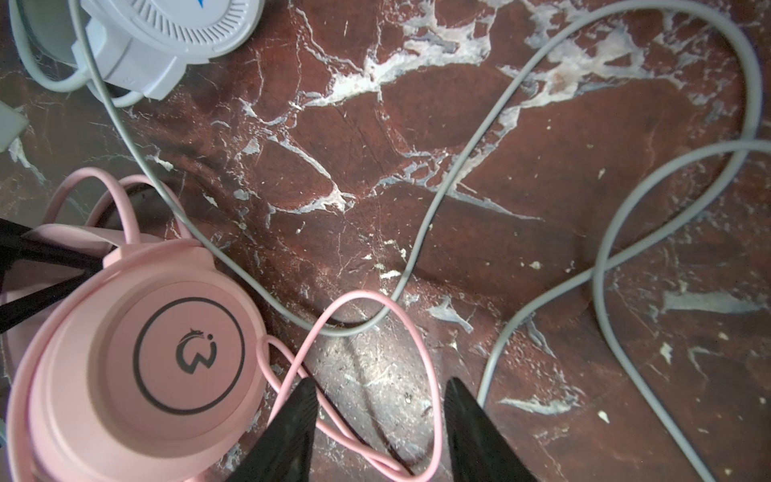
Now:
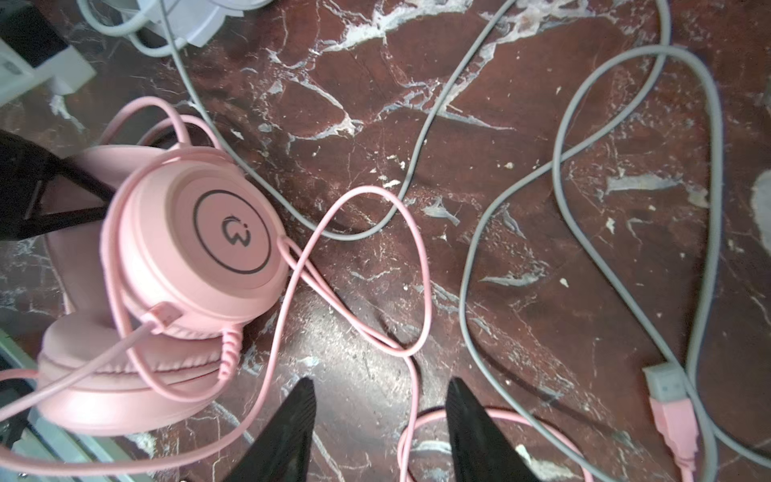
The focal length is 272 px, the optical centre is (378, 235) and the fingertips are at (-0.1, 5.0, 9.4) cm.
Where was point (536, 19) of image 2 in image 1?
[573, 78]
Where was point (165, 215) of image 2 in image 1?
[88, 375]
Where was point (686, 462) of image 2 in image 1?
out of view
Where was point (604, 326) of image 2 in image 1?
[654, 475]
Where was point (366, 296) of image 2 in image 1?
[362, 404]
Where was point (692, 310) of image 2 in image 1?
out of view
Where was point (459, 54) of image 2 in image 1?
[473, 119]
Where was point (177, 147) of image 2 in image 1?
[120, 253]
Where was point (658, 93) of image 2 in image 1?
[738, 186]
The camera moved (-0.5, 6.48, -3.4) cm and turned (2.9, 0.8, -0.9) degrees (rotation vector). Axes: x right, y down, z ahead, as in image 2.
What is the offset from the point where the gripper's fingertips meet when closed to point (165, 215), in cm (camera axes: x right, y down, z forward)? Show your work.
Match in image 1: (88, 375)
Lens distortion: small
Without the rotation = (88, 375) rotated by (-2.9, -0.8, 0.9) degrees = (69, 390)
Shift in y = 390 − 215 = 175 px
Pixels from centre = 390 − 235 = 155 px
Depth = (focal length × move down − pixels from centre × move ahead) / shift = (272 × 6.48 − 155 × (-3.4)) / 175 = (1762.56 − (-527)) / 175 = 2289.56 / 175 = 13.1 cm
Right of the camera = (x − centre x) × depth / focal length = (165 − 378) × 13.1 / 272 = -10.3 cm
Down from the camera = (y − centre y) × depth / focal length = (215 − 235) × 13.1 / 272 = -1.0 cm
Offset = (right, down, depth) − fingertips = (-10.3, -1.0, 13.1) − (-0.1, 5.0, 9.4) = (-10.2, -6.0, 3.7) cm
Would closing now pinch that exact spot? no
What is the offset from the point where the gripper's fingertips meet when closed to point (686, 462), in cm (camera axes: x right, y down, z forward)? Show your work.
Match in image 1: out of view, so can't triangulate
Estimated depth ≈ 14.1 cm
Right of the camera ≈ 16.0 cm
Down from the camera ≈ 11.0 cm
Offset = (right, down, depth) − fingertips = (16.0, 11.0, 14.1) − (-0.1, 5.0, 9.4) = (16.1, 6.0, 4.7) cm
Would closing now pinch that exact spot? no
